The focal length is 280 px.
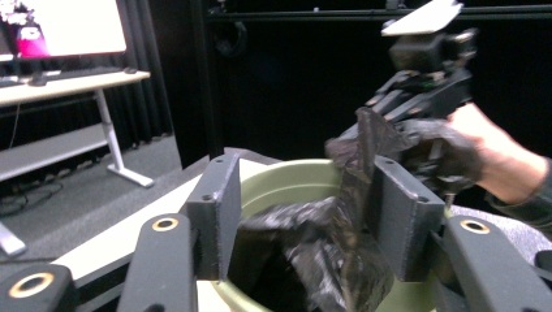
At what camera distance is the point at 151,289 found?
4.9 centimetres

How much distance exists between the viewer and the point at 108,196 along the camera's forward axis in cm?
181.6

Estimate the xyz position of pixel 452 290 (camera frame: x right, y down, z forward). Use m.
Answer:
(0.041, 0.031, 0.064)

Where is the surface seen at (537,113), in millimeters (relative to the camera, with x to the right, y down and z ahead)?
(956, -156, 1028)

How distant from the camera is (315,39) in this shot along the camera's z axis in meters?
1.379

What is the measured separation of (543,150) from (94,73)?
7.390 feet

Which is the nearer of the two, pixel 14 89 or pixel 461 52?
pixel 461 52

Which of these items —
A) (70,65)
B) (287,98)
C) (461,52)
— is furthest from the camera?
(70,65)

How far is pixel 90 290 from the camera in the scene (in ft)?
0.198

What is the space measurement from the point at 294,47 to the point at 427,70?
1.279 meters

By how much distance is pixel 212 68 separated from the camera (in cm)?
164.0

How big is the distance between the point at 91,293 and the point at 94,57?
2.482 meters

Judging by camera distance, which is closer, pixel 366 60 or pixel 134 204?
pixel 366 60

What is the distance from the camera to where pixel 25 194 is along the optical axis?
1873 mm

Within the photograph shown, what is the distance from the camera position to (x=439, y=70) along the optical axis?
10.08 inches

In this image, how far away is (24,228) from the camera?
5.126ft

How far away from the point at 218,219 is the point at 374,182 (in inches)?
2.09

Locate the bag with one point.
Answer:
(326, 247)
